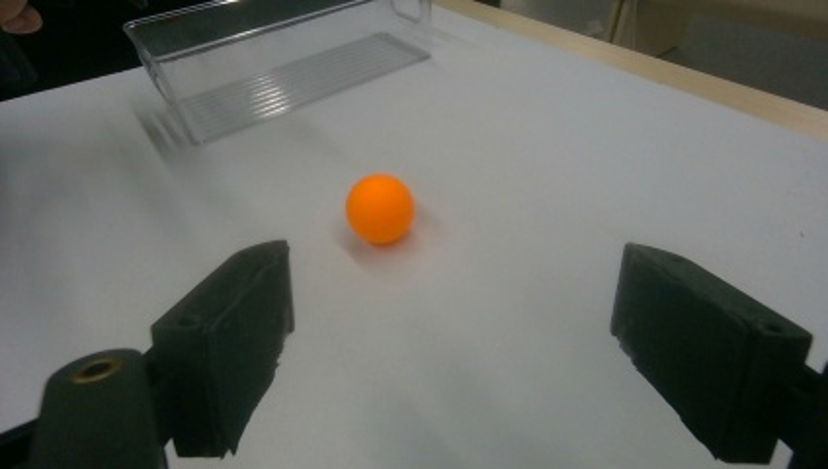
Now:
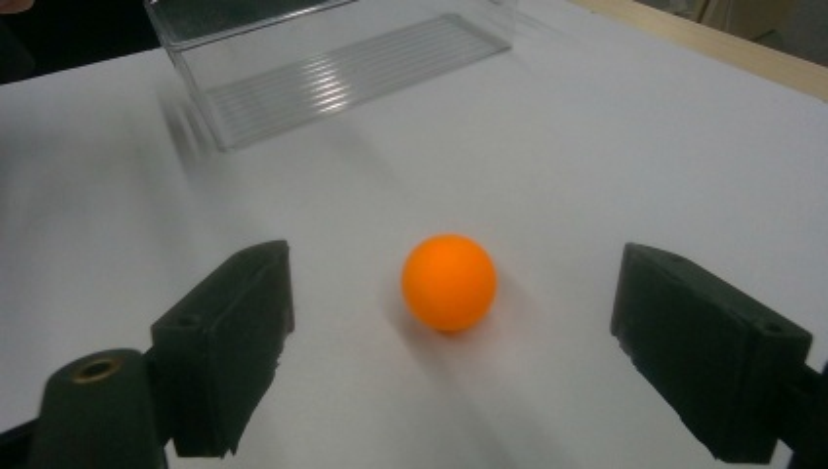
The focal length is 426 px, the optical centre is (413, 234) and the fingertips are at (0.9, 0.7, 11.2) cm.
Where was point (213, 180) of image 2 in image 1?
[190, 168]
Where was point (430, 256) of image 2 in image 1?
[365, 188]
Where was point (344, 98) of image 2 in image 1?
[295, 100]
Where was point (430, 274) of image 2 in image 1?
[367, 204]
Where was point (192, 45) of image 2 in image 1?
[170, 57]
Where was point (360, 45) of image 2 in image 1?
[306, 58]
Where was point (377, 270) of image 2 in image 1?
[329, 216]
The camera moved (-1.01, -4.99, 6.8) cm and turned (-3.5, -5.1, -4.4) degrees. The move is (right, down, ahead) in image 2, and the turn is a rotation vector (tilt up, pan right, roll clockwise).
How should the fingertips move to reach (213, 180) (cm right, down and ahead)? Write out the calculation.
Same point in image 1: (190, 168)
Lens distortion: small
Corrected for the turn = (190, 168) rotated by (3.5, 5.1, 4.4) degrees = (240, 129)
Disparity in y = 129 - 180 = -51 px
Pixels from centre = 129 - 234 = -105 px
Depth = (focal length * move down - pixels from centre * move ahead) / disparity = (426 * (-4.99) - (-105) * 6.8) / (-51) = (-2125.74 - (-714)) / (-51) = -1411.74 / (-51) = 27.7 cm
Right of the camera = (x - centre x) * depth / focal length = (213 - 413) * 27.7 / 426 = -13.0 cm
Down from the camera = (y - centre y) * depth / focal length = (180 - 234) * 27.7 / 426 = -3.5 cm
Offset = (right, down, depth) - fingertips = (-13.0, -3.5, 27.7) - (0.9, 0.7, 11.2) = (-13.9, -4.2, 16.5) cm
Between the fingers? no
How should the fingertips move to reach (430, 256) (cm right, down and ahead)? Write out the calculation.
Same point in image 1: (365, 188)
Lens distortion: small
Corrected for the turn = (365, 188) rotated by (3.5, 5.1, 4.4) degrees = (408, 160)
Disparity in y = 160 - 256 = -96 px
Pixels from centre = 160 - 234 = -74 px
Depth = (focal length * move down - pixels from centre * move ahead) / disparity = (426 * (-4.99) - (-74) * 6.8) / (-96) = (-2125.74 - (-503.2)) / (-96) = -1622.54 / (-96) = 16.9 cm
Right of the camera = (x - centre x) * depth / focal length = (430 - 413) * 16.9 / 426 = 0.7 cm
Down from the camera = (y - centre y) * depth / focal length = (256 - 234) * 16.9 / 426 = 0.9 cm
Offset = (right, down, depth) - fingertips = (0.7, 0.9, 16.9) - (0.9, 0.7, 11.2) = (-0.2, 0.2, 5.7) cm
Between the fingers? no
